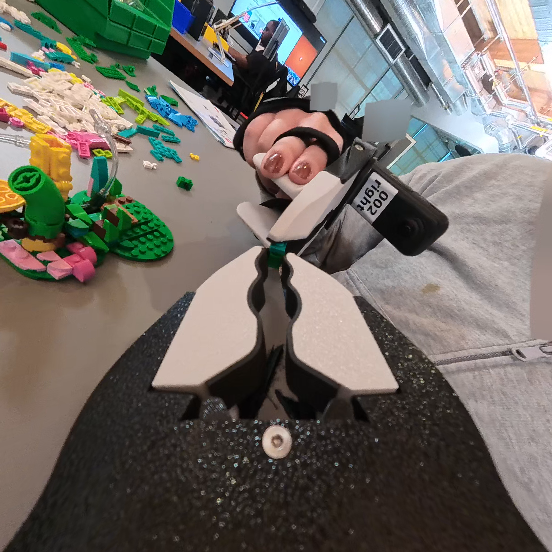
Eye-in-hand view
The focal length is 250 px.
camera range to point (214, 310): 3.4 inches.
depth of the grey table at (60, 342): 5.0 inches.
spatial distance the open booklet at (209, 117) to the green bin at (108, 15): 8.5 inches.
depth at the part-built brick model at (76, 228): 5.7 inches.
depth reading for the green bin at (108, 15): 14.1 inches.
